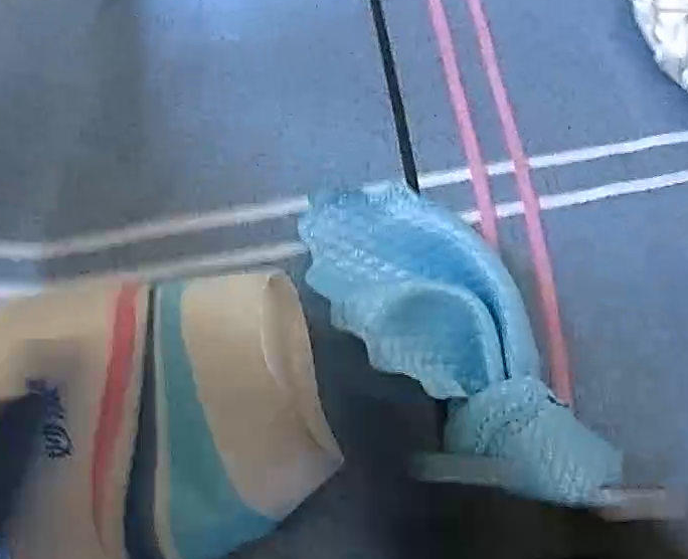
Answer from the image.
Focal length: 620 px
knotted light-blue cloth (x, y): (461, 336)
